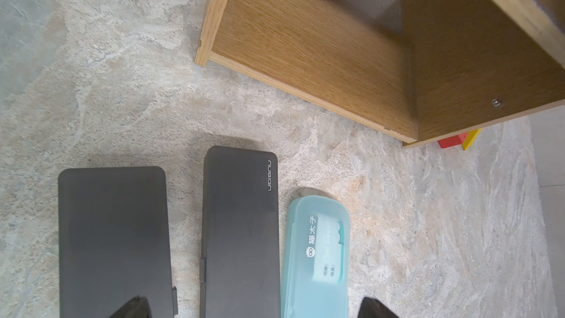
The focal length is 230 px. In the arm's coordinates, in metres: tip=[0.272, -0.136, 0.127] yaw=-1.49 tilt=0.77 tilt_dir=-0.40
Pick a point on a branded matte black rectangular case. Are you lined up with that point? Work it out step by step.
Branded matte black rectangular case: at (240, 262)
Going straight down, the gripper lands at: (205, 266)
Offset right in the picture: about 0.029 m
Offset up in the picture: about 0.001 m
Picture right, in the arm's axes = (cos(yaw), sin(yaw)) = (cos(-1.49), sin(-1.49)) = (0.081, -0.997)
Picture up, in the arm's axes = (-sin(yaw), cos(yaw)) = (0.997, 0.081)
Move = offset right * picture right + offset up * picture up = 0.029 * (0.081, -0.997) + 0.001 * (0.997, 0.081) = (0.003, -0.029) m
Target = tip + move = (0.272, -0.136) + (0.003, -0.029) = (0.275, -0.165) m
Length of the move = sqrt(0.003^2 + (-0.029)^2) = 0.029 m
Lined up (within 0.02 m)? 0.029 >= 0.02, so no
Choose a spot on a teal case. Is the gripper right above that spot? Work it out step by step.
Teal case: at (315, 272)
Going straight down, the gripper lands at: (205, 266)
Offset right in the picture: about 0.111 m
Offset up in the picture: about -0.014 m
Picture right, in the arm's axes = (cos(yaw), sin(yaw)) = (cos(-1.49), sin(-1.49)) = (0.081, -0.997)
Picture up, in the arm's axes = (-sin(yaw), cos(yaw)) = (0.997, 0.081)
Move = offset right * picture right + offset up * picture up = 0.111 * (0.081, -0.997) + (-0.014) * (0.997, 0.081) = (-0.005, -0.112) m
Target = tip + move = (0.272, -0.136) + (-0.005, -0.112) = (0.267, -0.248) m
Length of the move = sqrt((-0.005)^2 + (-0.112)^2) = 0.112 m
Lined up (within 0.02 m)? 0.112 >= 0.02, so no
